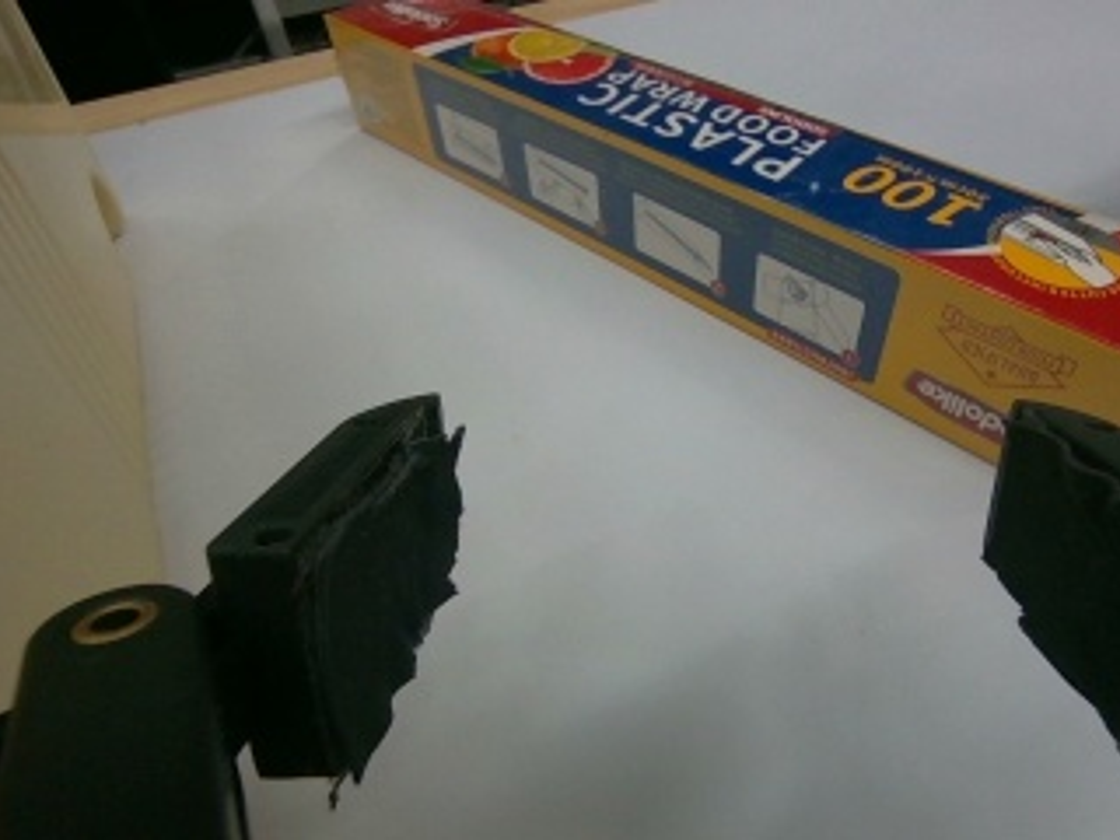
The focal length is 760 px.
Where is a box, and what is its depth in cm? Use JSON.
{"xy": [964, 295], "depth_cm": 19.0}
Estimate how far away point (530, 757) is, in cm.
16.4
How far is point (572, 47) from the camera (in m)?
0.282
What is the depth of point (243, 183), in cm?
33.0
